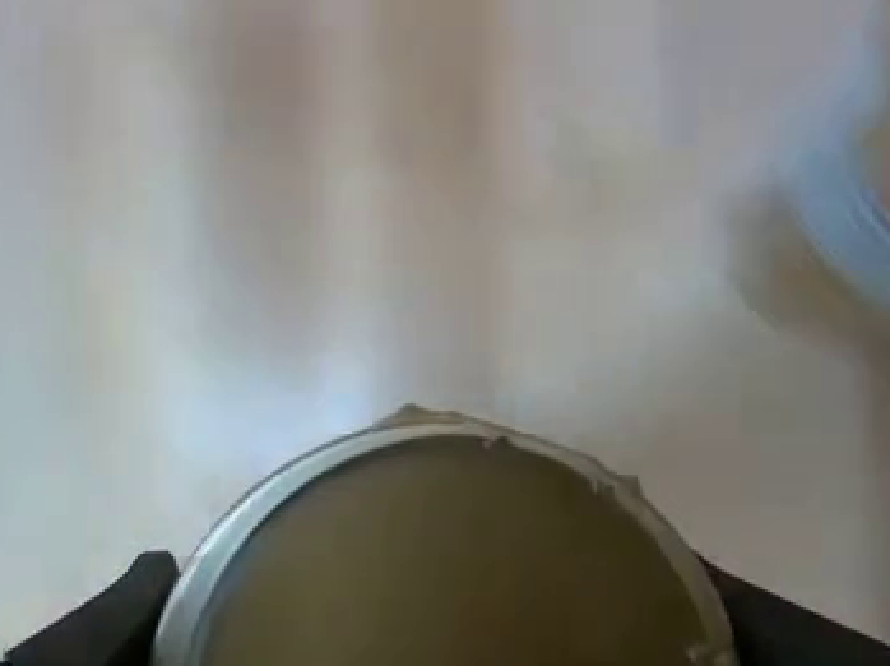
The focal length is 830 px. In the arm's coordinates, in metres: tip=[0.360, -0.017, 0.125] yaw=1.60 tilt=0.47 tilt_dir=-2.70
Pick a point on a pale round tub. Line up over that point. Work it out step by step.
Pale round tub: at (447, 662)
Going straight down, the gripper lands at: (414, 596)
Error right in the picture ≈ 0.007 m
Error up in the picture ≈ -0.003 m
Picture right, in the arm's axes = (cos(yaw), sin(yaw)) = (cos(1.60), sin(1.60)) = (-0.029, 1.000)
Picture up, in the arm's axes = (-sin(yaw), cos(yaw)) = (-1.000, -0.029)
Move = error right × picture right + error up × picture up = 0.007 × (-0.029, 1.000) + (-0.003) × (-1.000, -0.029) = (0.003, 0.007) m
Target = tip + move = (0.360, -0.017) + (0.003, 0.007) = (0.363, -0.010) m
Distance to move = √(0.003² + 0.007²) = 0.008 m
Lined up already (within 0.02 m)? 0.008 < 0.02, so yes
